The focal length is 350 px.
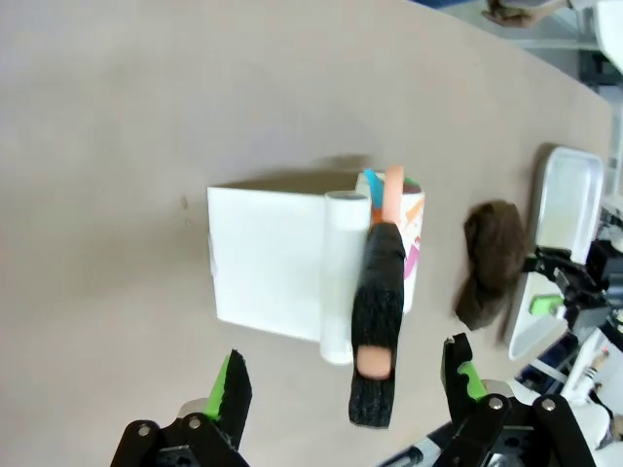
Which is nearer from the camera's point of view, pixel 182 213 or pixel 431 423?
pixel 182 213

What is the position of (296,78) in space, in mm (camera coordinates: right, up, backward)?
(-11, 116, -238)

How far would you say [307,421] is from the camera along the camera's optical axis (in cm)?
35.5

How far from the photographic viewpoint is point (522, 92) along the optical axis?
371 mm

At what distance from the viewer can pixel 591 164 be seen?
0.536 metres

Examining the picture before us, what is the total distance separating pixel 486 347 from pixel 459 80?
412mm

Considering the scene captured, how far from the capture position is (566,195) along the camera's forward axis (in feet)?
1.671

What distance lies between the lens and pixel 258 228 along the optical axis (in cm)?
22.4

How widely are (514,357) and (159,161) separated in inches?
23.85

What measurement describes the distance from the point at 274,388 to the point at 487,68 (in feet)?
1.334

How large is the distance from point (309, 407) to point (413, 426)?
23.3 cm

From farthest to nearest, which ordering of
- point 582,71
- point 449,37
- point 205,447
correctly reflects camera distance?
point 582,71, point 449,37, point 205,447

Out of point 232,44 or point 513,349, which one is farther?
point 513,349

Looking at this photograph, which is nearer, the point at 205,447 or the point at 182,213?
the point at 205,447

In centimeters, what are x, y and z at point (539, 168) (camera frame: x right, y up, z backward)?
(32.7, 10.0, -42.6)

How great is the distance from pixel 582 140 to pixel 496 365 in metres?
0.451

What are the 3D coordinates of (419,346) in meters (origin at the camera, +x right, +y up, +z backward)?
(0.132, -0.133, -0.407)

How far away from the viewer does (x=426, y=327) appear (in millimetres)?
401

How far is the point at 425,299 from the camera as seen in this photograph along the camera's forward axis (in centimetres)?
38.3

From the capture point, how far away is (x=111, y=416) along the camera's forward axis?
244 mm

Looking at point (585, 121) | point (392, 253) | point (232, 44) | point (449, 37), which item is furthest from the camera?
point (585, 121)

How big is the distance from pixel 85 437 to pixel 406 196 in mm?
343

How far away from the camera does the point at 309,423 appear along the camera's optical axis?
35.8 cm
